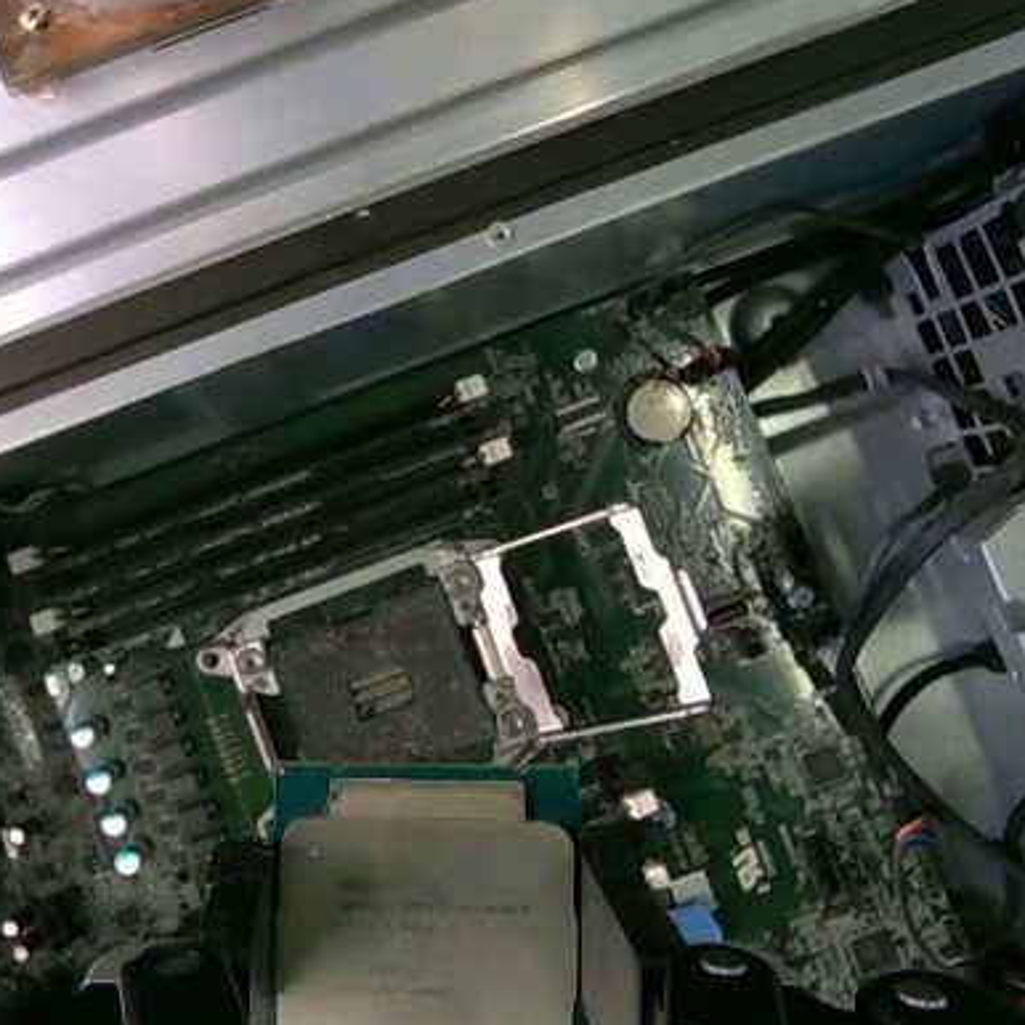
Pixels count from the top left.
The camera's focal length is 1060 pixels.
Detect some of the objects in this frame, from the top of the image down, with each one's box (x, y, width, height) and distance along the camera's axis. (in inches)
black cable: [751, 374, 120, 46]; 13.9 in
black cable: [879, 643, 125, 90]; 13.2 in

